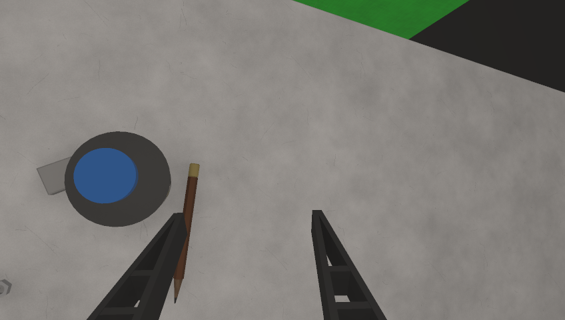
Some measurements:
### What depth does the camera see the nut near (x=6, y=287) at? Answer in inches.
Approximately 11.0 inches.

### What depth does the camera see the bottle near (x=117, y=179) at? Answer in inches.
Approximately 6.9 inches.

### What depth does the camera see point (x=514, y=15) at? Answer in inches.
Approximately 59.6 inches.

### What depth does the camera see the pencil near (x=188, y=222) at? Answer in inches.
Approximately 12.9 inches.

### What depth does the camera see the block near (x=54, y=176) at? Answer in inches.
Approximately 11.4 inches.

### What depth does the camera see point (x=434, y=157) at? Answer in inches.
Approximately 17.6 inches.

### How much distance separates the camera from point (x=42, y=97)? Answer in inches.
Approximately 12.0 inches.

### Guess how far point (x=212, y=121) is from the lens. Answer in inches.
Approximately 14.0 inches.

